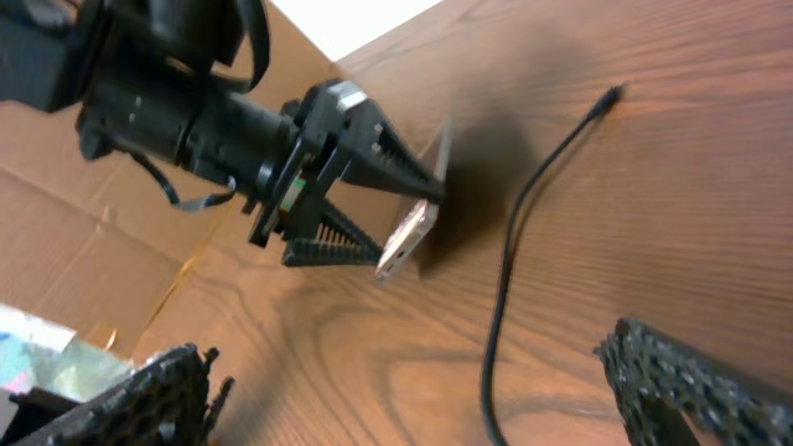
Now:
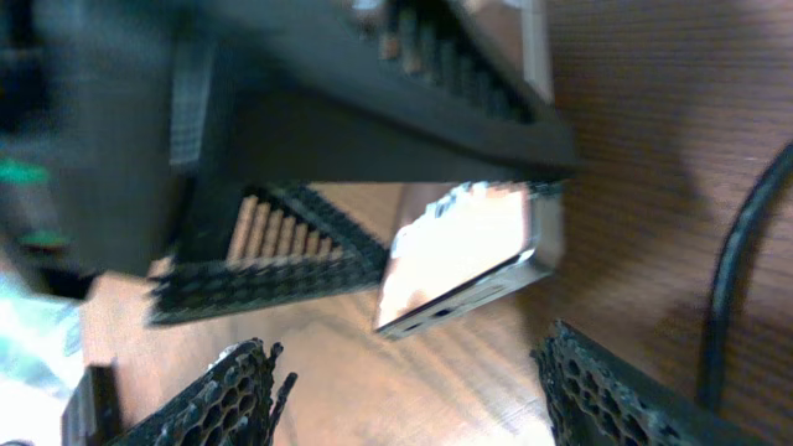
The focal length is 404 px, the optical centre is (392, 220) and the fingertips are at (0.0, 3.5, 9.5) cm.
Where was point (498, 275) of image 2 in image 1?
[416, 227]
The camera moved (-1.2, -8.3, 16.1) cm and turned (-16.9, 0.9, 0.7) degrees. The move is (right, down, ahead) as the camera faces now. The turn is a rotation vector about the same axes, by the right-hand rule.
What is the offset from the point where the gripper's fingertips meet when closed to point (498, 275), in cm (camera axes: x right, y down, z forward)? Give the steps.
Match in image 1: (416, 227)
Lens distortion: small
Without the rotation = (416, 227) rotated by (16.9, -0.9, -0.7) degrees = (410, 105)
Disparity in y = 105 - 275 = -170 px
Pixels from centre = 105 - 220 = -115 px
Depth = (focal length × move down - pixels from centre × move ahead) / disparity = (404 × (-8.3) - (-115) × 16.1) / (-170) = (-3353.2 - (-1851.5)) / (-170) = -1501.7 / (-170) = 8.8 cm
Right of the camera = (x - centre x) × depth / focal length = (498 - 392) × 8.8 / 404 = 2.3 cm
Down from the camera = (y - centre y) × depth / focal length = (275 - 220) × 8.8 / 404 = 1.2 cm
From the fingertips = (right, down, depth) - fingertips = (2.3, 1.2, 8.8) - (0.0, 3.5, 9.5) = (2.3, -2.3, -0.7) cm
Is that point where the fingertips would close? no
